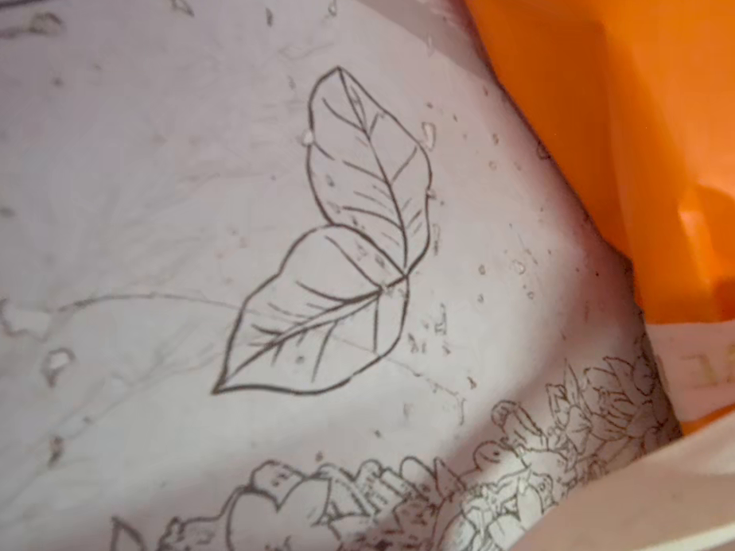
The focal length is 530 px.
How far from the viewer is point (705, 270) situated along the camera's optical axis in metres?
0.102

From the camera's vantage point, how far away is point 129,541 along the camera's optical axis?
0.079m

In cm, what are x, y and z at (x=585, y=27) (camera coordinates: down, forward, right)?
(-4.4, 9.9, 4.2)

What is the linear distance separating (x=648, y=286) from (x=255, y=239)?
3.32 inches

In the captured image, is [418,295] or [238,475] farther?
[418,295]

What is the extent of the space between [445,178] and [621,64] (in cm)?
4.3

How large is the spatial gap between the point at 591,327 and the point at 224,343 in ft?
0.290

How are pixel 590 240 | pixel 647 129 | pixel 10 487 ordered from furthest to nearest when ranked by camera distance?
pixel 590 240
pixel 647 129
pixel 10 487

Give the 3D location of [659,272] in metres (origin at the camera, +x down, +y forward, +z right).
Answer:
(-0.001, 0.109, 0.064)

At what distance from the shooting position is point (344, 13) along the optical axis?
122 millimetres

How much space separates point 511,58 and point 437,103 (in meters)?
0.020

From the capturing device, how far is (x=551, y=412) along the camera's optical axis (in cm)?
11.7

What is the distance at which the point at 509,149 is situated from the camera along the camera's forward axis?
0.134 m

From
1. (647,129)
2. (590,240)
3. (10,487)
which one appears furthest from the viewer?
(590,240)

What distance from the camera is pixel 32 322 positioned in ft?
0.273

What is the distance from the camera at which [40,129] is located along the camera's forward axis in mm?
91

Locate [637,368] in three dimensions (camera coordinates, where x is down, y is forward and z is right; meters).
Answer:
(0.024, 0.134, 0.074)

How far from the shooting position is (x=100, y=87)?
0.096m

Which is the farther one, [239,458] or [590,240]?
[590,240]

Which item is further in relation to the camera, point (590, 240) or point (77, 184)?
point (590, 240)

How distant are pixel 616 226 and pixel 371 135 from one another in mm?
65

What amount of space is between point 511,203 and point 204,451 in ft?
0.276

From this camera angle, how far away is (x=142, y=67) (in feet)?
0.328
